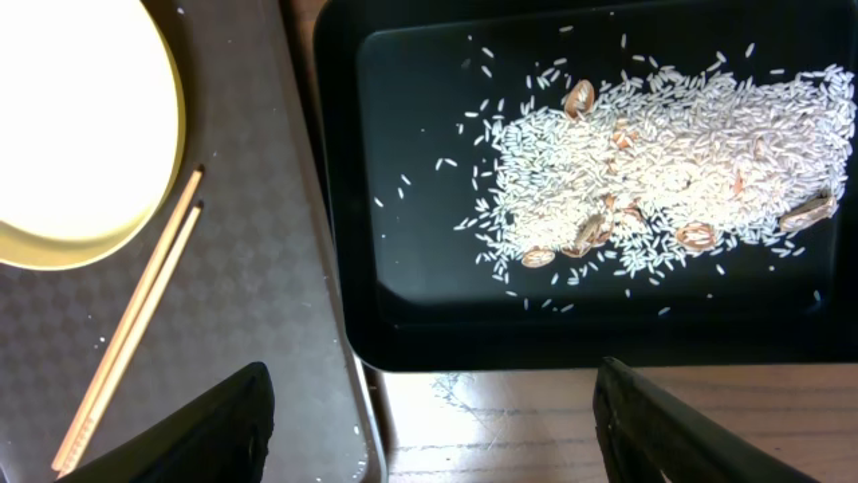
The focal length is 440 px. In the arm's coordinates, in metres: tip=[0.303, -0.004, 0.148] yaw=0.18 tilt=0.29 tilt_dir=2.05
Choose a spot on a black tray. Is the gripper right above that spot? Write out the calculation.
Black tray: at (433, 317)
Spot straight below the gripper: (450, 260)
Error right in the picture ≈ -0.009 m
Error up in the picture ≈ -0.035 m
Picture right, in the arm's axes = (cos(yaw), sin(yaw)) = (cos(0.18), sin(0.18)) = (0.984, 0.179)
Picture up, in the arm's axes = (-sin(yaw), cos(yaw)) = (-0.179, 0.984)
Move = error right × picture right + error up × picture up = -0.009 × (0.984, 0.179) + (-0.035) × (-0.179, 0.984) = (-0.003, -0.036) m
New position = tip + move = (0.303, -0.004) + (-0.003, -0.036) = (0.300, -0.040) m
Length of the move = √((-0.003)² + (-0.036)²) = 0.036 m
Lined up (within 0.02 m)? 0.036 ≥ 0.02, so no
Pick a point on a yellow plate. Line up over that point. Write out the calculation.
Yellow plate: at (90, 86)
Spot straight below the gripper: (450, 260)
Error right in the picture ≈ -0.210 m
Error up in the picture ≈ 0.099 m
Picture right, in the arm's axes = (cos(yaw), sin(yaw)) = (cos(0.18), sin(0.18)) = (0.984, 0.179)
Picture up, in the arm's axes = (-sin(yaw), cos(yaw)) = (-0.179, 0.984)
Move = error right × picture right + error up × picture up = -0.210 × (0.984, 0.179) + 0.099 × (-0.179, 0.984) = (-0.224, 0.060) m
New position = tip + move = (0.303, -0.004) + (-0.224, 0.060) = (0.079, 0.056) m
Length of the move = √((-0.224)² + 0.060²) = 0.232 m
Lined up before moving (within 0.02 m)? 0.232 ≥ 0.02, so no
